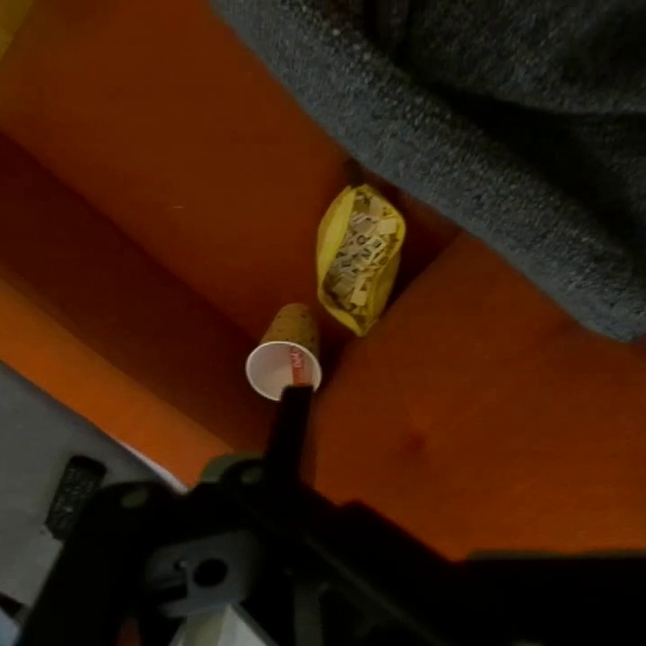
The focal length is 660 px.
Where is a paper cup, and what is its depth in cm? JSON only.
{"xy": [284, 355], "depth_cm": 78.2}
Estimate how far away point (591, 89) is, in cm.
29.5
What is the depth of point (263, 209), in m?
0.801
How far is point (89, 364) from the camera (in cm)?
68.2
